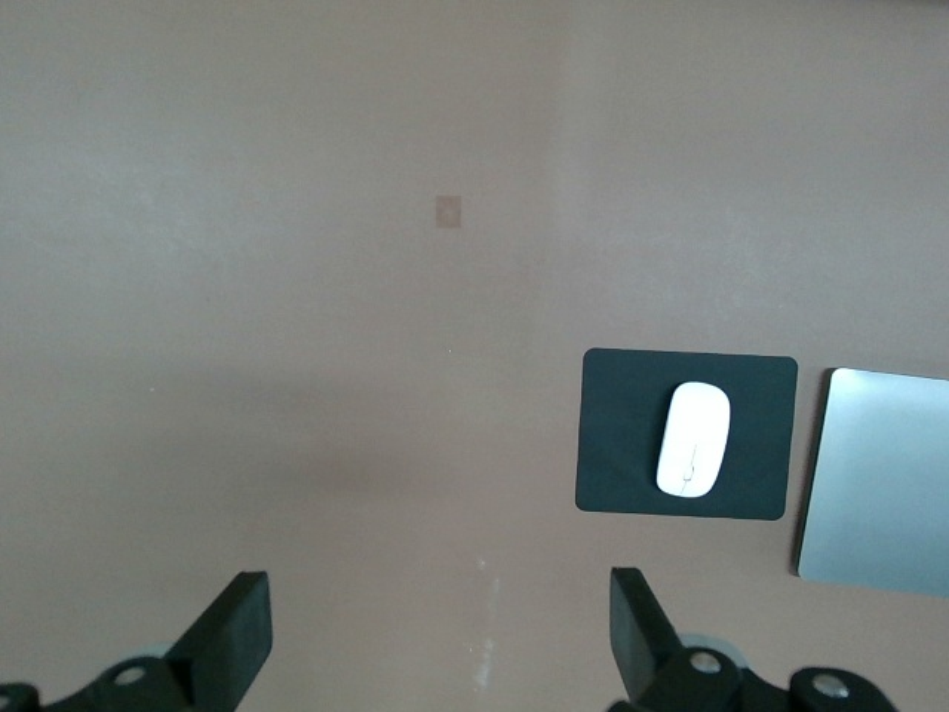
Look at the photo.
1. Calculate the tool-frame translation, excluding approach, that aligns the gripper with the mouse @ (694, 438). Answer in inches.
right by 8.5 in, down by 1.8 in
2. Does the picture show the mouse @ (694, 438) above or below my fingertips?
above
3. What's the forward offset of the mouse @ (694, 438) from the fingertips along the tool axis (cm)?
approximately 38.5 cm
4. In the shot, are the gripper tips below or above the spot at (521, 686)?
above
